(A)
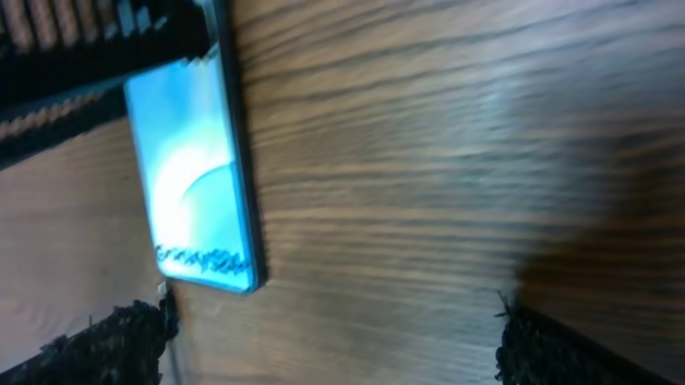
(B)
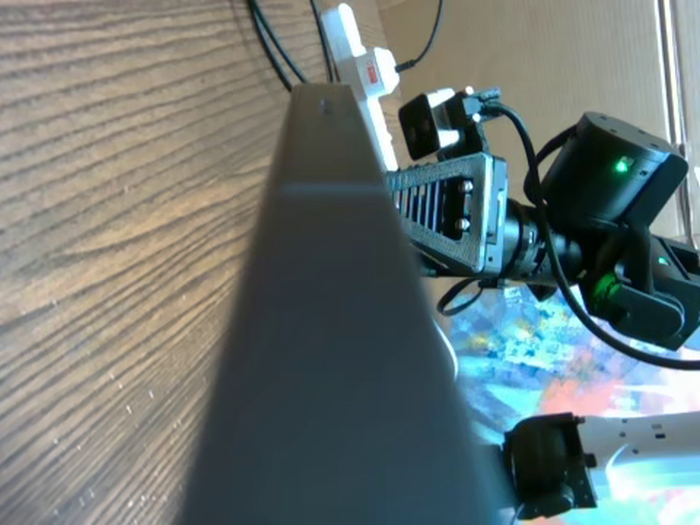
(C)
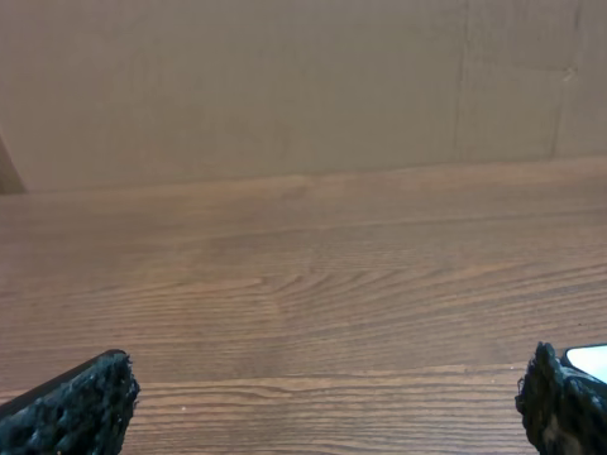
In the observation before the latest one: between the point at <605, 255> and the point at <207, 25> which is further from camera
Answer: The point at <605, 255>
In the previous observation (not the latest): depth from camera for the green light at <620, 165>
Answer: 29.9 centimeters
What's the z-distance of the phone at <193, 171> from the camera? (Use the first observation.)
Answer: 15.7 centimeters
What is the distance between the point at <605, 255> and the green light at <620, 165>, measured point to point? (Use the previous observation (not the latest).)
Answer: 6.8 centimeters
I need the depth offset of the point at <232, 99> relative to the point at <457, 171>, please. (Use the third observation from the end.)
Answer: 3.8 centimeters
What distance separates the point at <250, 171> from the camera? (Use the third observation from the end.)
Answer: 14.8 centimeters
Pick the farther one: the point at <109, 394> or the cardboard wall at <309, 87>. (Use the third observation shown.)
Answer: The cardboard wall at <309, 87>
